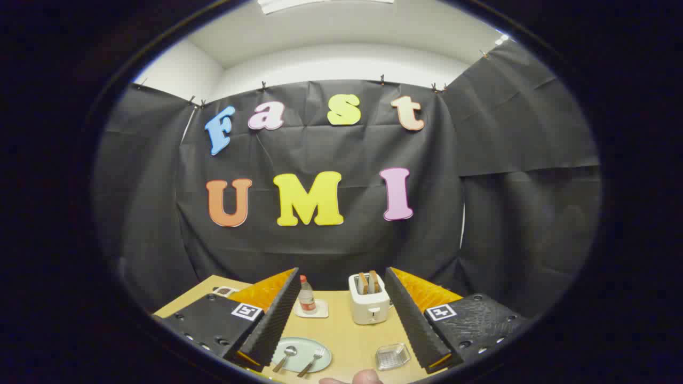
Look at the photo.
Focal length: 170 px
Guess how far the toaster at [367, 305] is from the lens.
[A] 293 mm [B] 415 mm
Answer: B
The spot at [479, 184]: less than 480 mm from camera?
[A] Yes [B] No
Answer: B
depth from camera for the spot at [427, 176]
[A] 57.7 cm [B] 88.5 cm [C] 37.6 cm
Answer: B
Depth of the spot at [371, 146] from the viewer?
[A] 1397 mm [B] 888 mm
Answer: B
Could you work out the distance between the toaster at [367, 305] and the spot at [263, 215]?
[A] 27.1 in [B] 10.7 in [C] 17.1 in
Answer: A
